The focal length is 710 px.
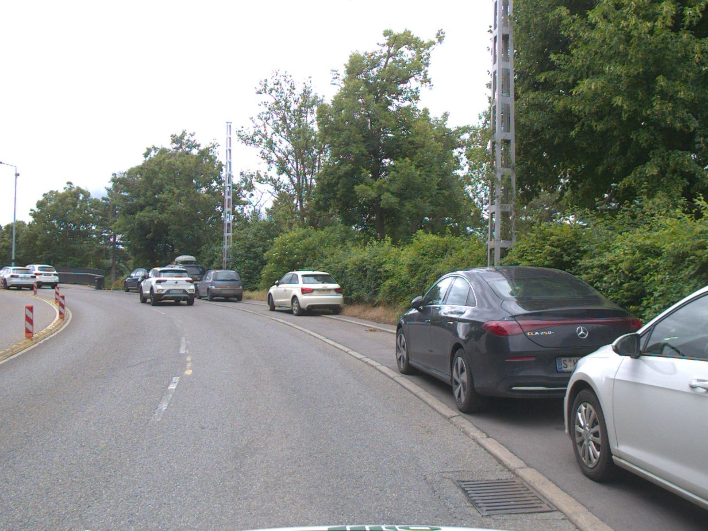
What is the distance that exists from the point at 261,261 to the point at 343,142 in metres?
11.2

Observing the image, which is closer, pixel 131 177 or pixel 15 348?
pixel 15 348

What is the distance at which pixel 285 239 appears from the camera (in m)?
34.9

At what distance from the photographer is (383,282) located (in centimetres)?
2156

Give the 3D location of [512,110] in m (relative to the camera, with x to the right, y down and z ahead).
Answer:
(3.06, -2.85, 13.82)

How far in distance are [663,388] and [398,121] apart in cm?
2630

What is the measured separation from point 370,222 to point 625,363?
84.9 feet

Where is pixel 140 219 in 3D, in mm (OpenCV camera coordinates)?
(-12988, -2668, 43252)

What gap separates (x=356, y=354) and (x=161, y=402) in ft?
16.5

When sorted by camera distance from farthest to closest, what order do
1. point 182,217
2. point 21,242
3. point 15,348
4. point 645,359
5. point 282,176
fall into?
1. point 21,242
2. point 282,176
3. point 182,217
4. point 15,348
5. point 645,359

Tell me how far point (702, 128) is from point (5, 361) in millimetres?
11952

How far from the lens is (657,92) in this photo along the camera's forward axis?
10626 mm

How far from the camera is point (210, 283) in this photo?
33717 mm

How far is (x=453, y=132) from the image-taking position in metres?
30.0

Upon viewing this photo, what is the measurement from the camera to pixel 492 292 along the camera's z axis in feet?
24.5

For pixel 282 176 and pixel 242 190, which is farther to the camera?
pixel 282 176

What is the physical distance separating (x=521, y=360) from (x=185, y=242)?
3742cm

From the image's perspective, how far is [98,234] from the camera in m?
64.8

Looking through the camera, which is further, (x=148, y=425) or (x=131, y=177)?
(x=131, y=177)

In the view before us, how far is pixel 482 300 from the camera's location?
7435 millimetres

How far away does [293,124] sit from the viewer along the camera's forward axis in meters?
43.8

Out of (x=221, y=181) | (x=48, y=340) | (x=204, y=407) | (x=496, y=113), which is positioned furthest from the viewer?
(x=221, y=181)

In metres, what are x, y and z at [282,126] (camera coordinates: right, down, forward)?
(-4.74, -8.72, 46.97)
